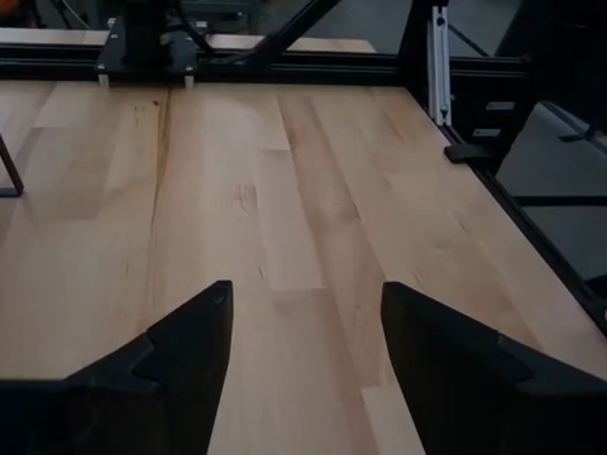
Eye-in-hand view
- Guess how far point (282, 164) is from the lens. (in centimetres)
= 42.3
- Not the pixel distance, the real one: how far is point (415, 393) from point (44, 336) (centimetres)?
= 25.2
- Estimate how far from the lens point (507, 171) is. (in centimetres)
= 216.3
